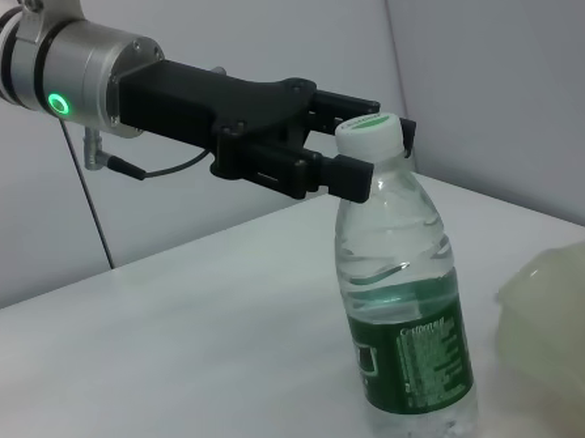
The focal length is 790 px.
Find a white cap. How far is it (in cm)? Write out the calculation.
Pixel: (374, 139)
Endpoints: (338, 147), (402, 131)
Size in the image = sqrt((402 - 338)^2 + (147 - 131)^2) = 66 px
Real size ≈ 3.1 cm
Depth = focal length * real size / size in the image = 790 * 3.1 / 66 = 37.1 cm
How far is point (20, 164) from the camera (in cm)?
77.7
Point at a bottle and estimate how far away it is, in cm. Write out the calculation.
Pixel: (394, 259)
Endpoints: (341, 296), (456, 275)
Size in the image = sqrt((456 - 341)^2 + (296 - 275)^2) = 117 px
Real size ≈ 5.7 cm
Depth = focal length * real size / size in the image = 790 * 5.7 / 117 = 38.5 cm
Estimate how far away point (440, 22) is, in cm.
76.4
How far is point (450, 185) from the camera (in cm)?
81.8
